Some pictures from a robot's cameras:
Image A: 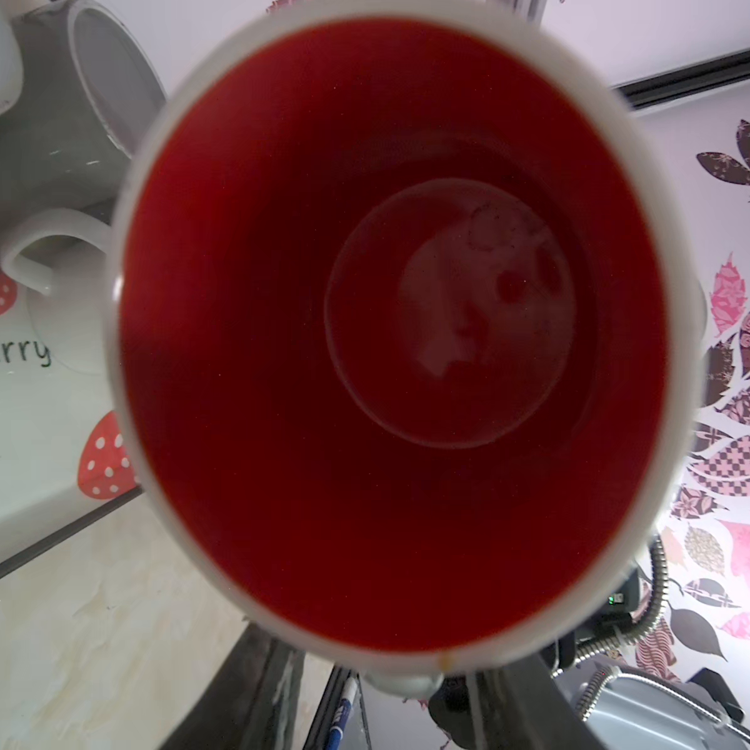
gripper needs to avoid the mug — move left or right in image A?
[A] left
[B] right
[B]
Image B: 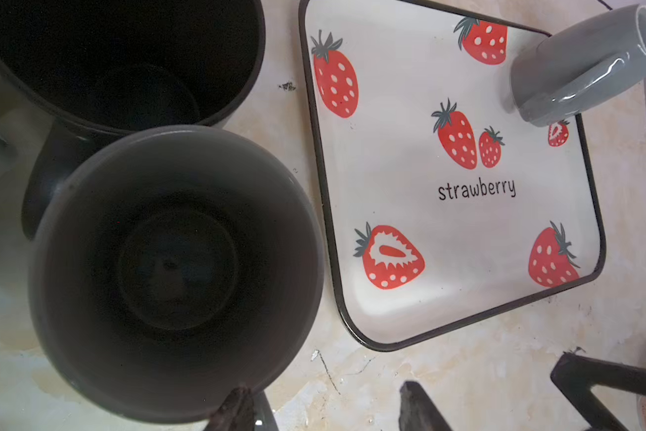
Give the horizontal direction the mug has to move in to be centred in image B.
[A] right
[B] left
[B]
